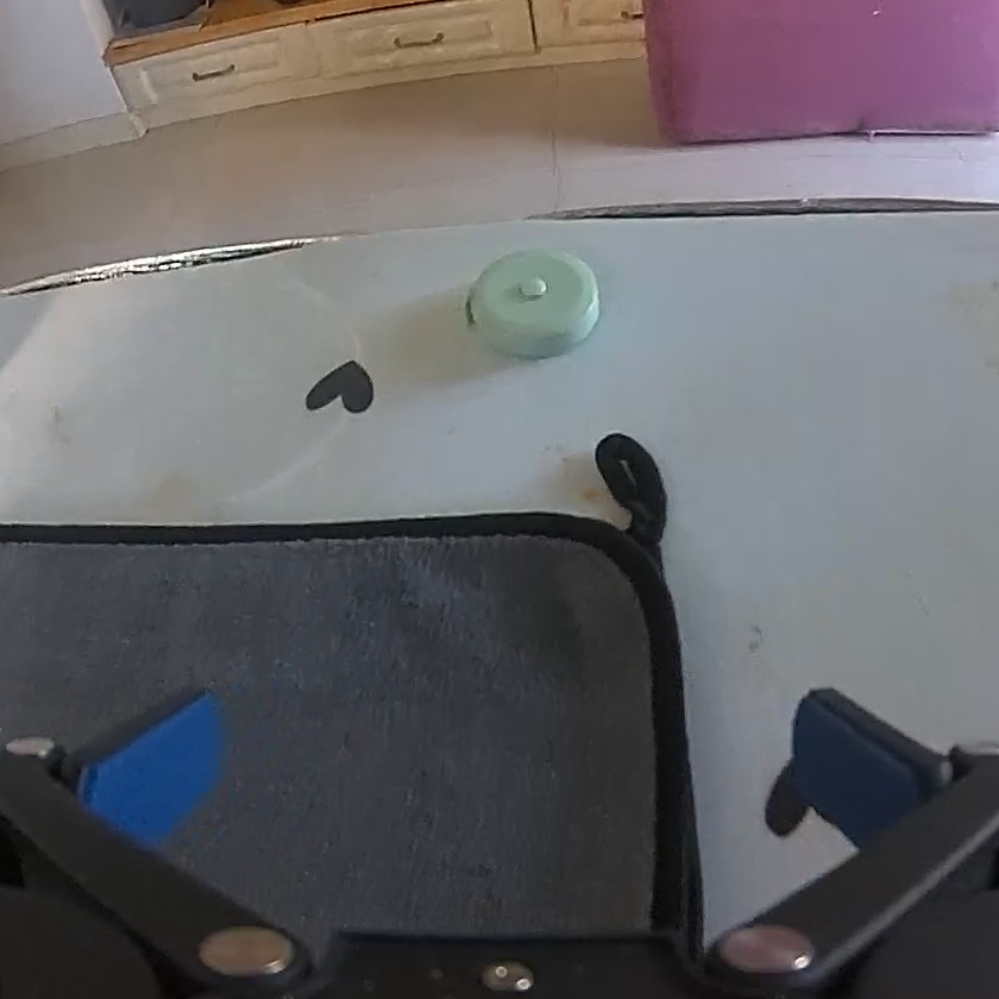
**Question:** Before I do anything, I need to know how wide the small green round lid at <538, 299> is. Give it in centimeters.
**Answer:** around 5.1 cm

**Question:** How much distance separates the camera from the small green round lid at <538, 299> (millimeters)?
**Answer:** around 334 mm

